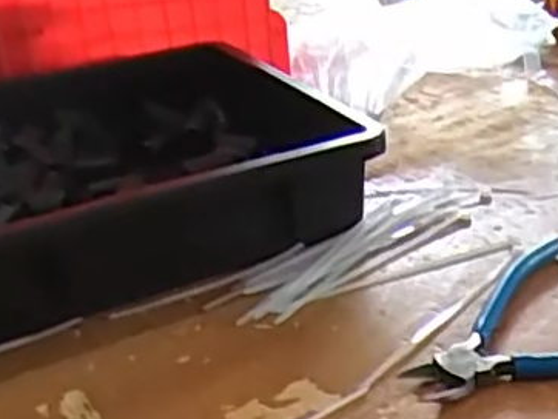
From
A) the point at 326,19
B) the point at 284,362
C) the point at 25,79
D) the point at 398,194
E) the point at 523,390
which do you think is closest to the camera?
the point at 523,390

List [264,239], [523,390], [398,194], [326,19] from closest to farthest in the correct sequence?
[523,390], [264,239], [398,194], [326,19]

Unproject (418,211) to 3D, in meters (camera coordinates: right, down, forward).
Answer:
(0.084, 0.001, 0.554)

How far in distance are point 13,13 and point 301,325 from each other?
350mm

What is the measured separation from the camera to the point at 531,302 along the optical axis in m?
0.461

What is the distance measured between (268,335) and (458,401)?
0.352ft

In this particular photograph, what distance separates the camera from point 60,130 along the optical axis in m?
0.648

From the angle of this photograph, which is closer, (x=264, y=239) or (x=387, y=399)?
(x=387, y=399)

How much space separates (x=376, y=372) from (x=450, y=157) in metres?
0.249

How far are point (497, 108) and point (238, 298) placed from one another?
0.316m

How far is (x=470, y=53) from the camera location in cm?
95.4

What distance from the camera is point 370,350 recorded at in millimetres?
439

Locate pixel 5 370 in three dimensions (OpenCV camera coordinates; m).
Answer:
(-0.130, 0.078, 0.455)

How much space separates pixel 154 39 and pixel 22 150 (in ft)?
0.451

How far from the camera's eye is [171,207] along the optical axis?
490mm

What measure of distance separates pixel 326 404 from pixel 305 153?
154 millimetres

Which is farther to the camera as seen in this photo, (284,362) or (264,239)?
(264,239)

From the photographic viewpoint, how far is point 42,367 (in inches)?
17.84

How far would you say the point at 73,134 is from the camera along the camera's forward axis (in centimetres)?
64.7

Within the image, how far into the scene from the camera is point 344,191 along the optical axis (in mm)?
525

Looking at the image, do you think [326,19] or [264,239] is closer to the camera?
[264,239]

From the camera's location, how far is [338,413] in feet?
1.300

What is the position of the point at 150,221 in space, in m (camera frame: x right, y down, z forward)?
(-0.065, 0.006, 0.484)
